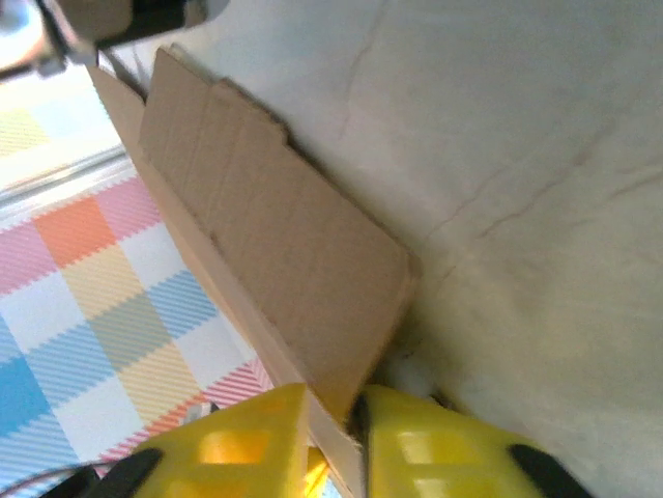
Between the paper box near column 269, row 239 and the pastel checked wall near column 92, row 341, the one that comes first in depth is the paper box.
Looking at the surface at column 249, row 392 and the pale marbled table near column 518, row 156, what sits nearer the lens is the pale marbled table near column 518, row 156.
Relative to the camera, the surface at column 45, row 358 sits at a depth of 56cm.
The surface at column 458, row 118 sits 5cm from the camera.
